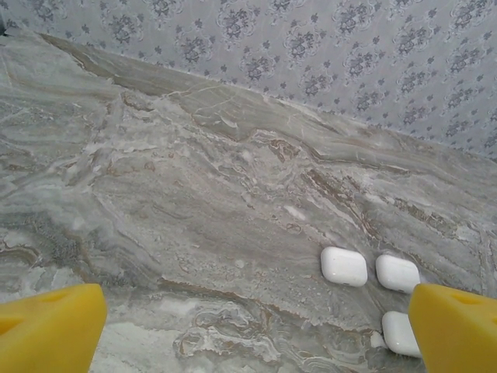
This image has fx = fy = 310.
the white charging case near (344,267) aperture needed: 4 cm.
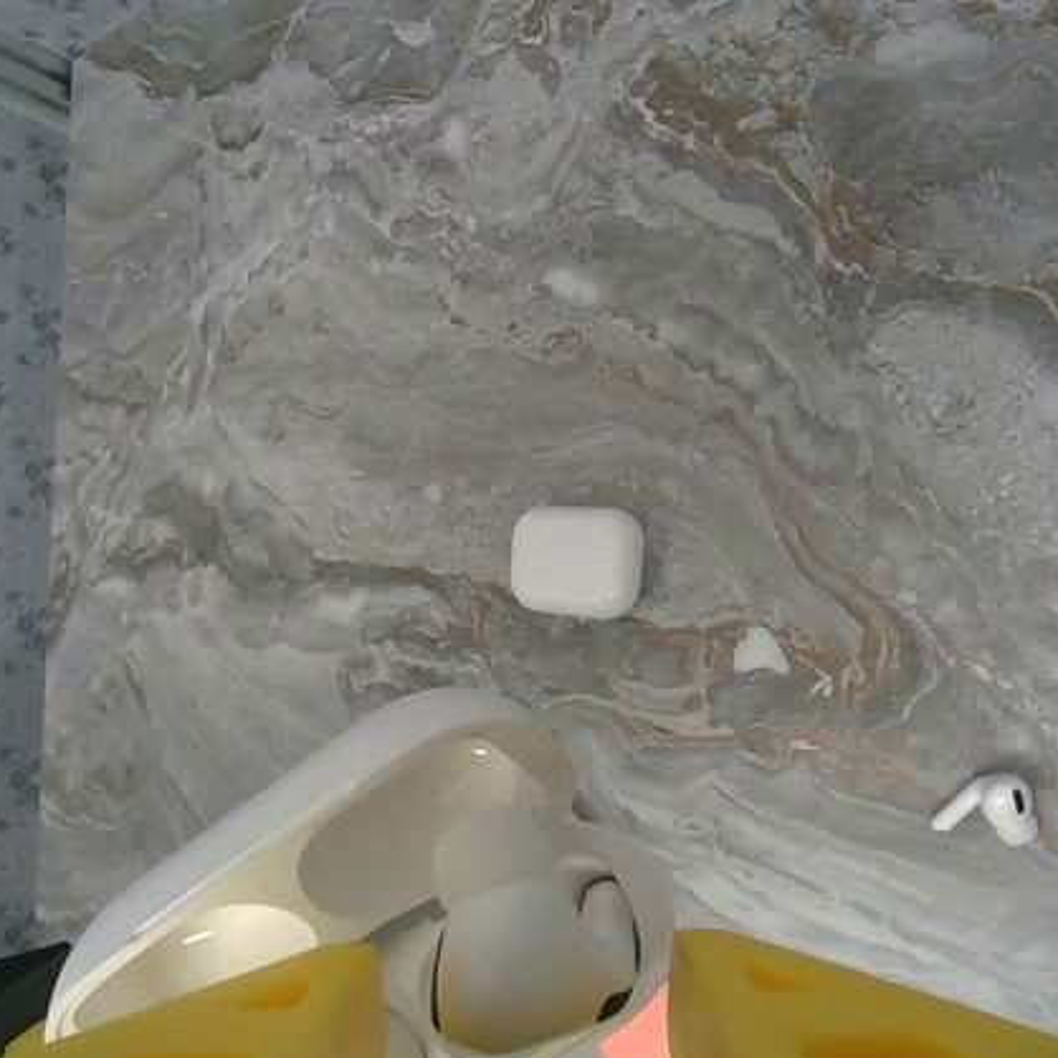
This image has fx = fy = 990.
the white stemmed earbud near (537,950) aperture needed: 2 cm.
